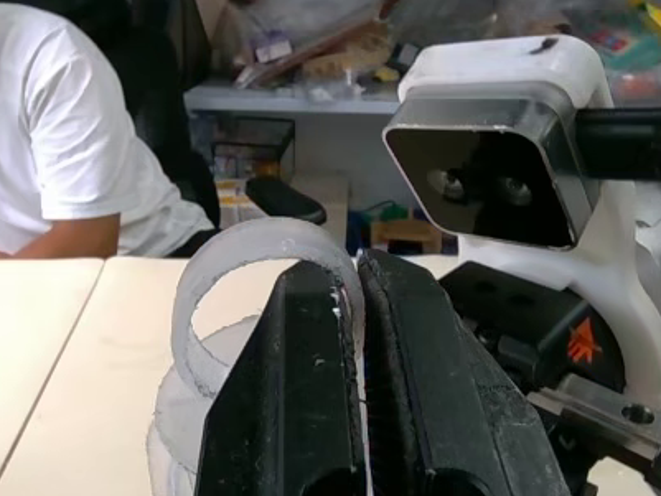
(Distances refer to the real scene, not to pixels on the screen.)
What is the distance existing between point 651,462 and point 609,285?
4.3 cm

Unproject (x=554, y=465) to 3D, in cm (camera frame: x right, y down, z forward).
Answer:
(2.1, 2.1, 6.4)

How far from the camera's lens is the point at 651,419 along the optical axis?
0.466 ft

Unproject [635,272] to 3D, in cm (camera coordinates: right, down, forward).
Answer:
(7.5, 0.6, 16.6)

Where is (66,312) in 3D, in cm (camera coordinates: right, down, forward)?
(-22.5, 5.5, 54.3)

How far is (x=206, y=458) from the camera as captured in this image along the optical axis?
0.063m

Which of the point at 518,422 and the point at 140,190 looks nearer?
the point at 518,422

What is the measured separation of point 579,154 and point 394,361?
89 millimetres

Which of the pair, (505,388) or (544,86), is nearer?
(505,388)

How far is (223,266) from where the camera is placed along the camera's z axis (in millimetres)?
101

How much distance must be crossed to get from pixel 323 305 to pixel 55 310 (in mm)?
524

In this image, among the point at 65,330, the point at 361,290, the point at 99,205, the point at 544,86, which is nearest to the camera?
the point at 361,290

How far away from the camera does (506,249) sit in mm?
176

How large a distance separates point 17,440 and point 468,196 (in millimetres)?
366

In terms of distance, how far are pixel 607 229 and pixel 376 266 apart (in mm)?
89

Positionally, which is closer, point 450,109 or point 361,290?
point 361,290

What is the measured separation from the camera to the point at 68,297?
1.858 feet

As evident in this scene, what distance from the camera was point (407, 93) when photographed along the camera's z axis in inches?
6.14

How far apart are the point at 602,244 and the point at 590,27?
1.584m

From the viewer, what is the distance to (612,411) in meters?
0.145

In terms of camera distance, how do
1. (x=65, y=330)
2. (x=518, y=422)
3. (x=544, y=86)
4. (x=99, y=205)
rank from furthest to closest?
(x=99, y=205), (x=65, y=330), (x=544, y=86), (x=518, y=422)

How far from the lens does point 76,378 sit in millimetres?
462

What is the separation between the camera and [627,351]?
0.548ft
